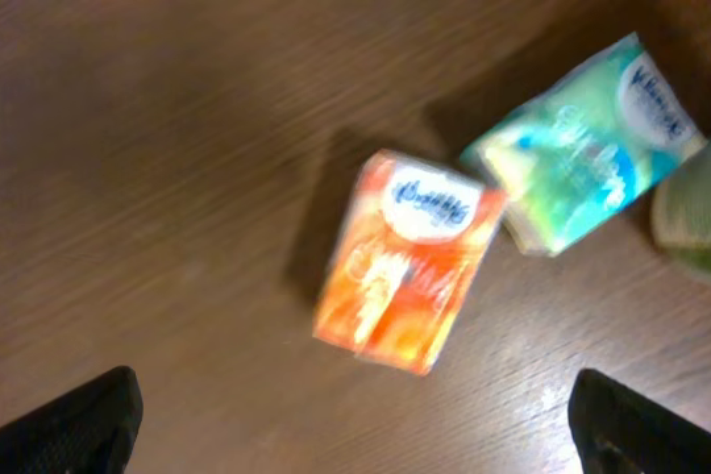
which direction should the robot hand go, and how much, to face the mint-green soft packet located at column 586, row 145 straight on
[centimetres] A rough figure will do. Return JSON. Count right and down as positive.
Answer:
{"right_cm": 9, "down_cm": -4}
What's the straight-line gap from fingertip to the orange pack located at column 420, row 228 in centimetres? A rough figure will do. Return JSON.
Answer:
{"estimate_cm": 8}
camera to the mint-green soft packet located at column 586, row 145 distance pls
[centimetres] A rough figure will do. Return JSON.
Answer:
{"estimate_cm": 16}
